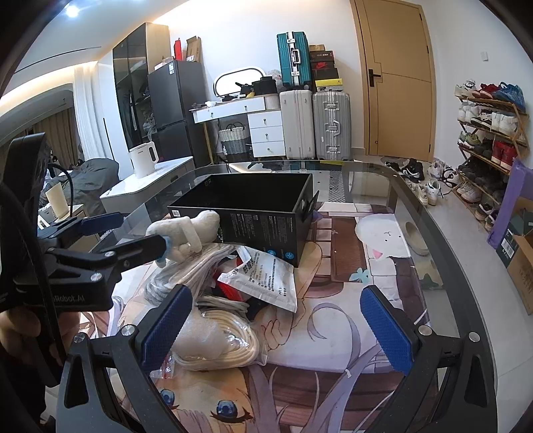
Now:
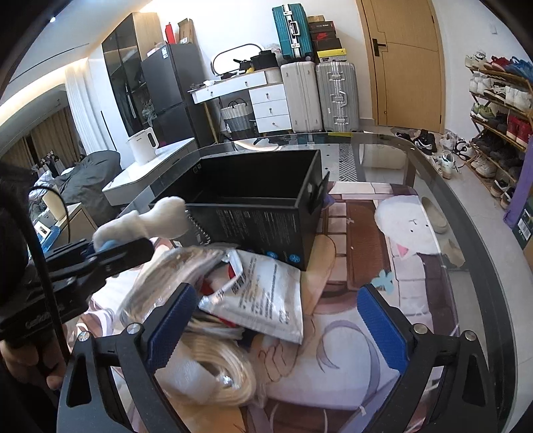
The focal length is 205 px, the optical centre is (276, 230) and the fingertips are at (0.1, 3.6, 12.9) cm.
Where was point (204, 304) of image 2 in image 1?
[221, 279]
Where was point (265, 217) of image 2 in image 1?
[269, 220]
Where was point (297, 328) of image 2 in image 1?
[293, 300]
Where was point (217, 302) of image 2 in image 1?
[232, 277]
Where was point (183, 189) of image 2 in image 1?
[196, 198]
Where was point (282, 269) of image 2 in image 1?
[279, 262]
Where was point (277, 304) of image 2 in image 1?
[277, 284]
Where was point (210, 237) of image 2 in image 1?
[222, 236]
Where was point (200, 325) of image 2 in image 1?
[213, 300]
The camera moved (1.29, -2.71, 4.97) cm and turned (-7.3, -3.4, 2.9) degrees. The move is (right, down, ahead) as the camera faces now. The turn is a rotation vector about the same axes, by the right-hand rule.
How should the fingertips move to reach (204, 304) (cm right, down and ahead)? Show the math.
Match in image 1: (221, 279)
Lens distortion: too large to triangulate
Estimated depth ≈ 12.0 cm
Right of the camera ≈ -4.6 cm
Down from the camera ≈ 4.7 cm
From the fingertips = (right, down, depth) - fingertips = (-4.6, 4.7, 12.0) - (0.1, 3.6, 12.9) = (-4.7, 1.1, -0.9) cm
Is that point where the fingertips would close? maybe
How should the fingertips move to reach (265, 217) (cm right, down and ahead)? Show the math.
Match in image 1: (269, 220)
Lens distortion: small
With the camera's turn undone = (269, 220) rotated by (7.3, 3.4, -2.9) degrees = (280, 194)
Parallax in y = 194 - 217 = -23 px
Pixels from centre = 194 - 230 = -36 px
Depth = (focal length × move down - pixels from centre × move ahead) / parallax = (205 × (-2.71) - (-36) × 4.97) / (-23) = (-555.55 - (-178.92)) / (-23) = -376.63 / (-23) = 16.4 cm
Right of the camera = (x - centre x) × depth / focal length = (265 - 276) × 16.4 / 205 = -0.9 cm
Down from the camera = (y - centre y) × depth / focal length = (217 - 230) × 16.4 / 205 = -1.0 cm
From the fingertips = (right, down, depth) - fingertips = (-0.9, -1.0, 16.4) - (0.1, 3.6, 12.9) = (-1.0, -4.6, 3.5) cm
Is that point where the fingertips would close? no
